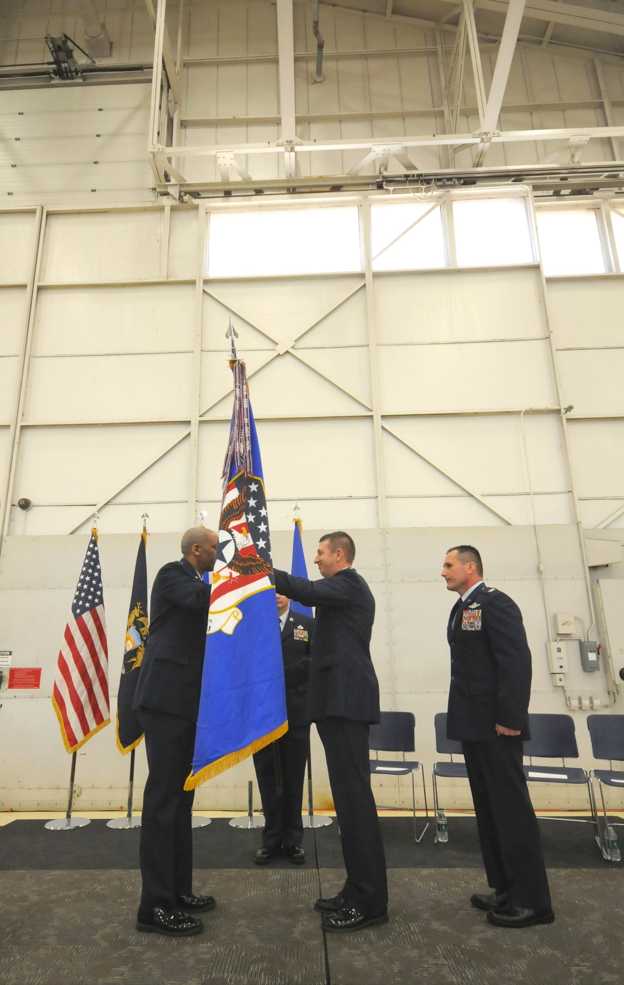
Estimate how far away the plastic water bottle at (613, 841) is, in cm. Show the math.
Edges: (608, 824), (615, 861)
Real size ≈ 24.4 cm
Apparent size = √((615 − 608)² + (861 − 824)²) = 38 px
Focal length ≈ 610 px
Distance from the camera = focal length × real size / apparent size = 610 × 24.4 / 38 = 391.7 cm
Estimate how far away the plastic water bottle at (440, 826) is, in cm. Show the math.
Edges: (442, 809), (441, 843)
Real size ≈ 24.4 cm
Apparent size = √((442 − 441)² + (843 − 809)²) = 34 px
Distance from the camera = focal length × real size / apparent size = 610 × 24.4 / 34 = 437.8 cm
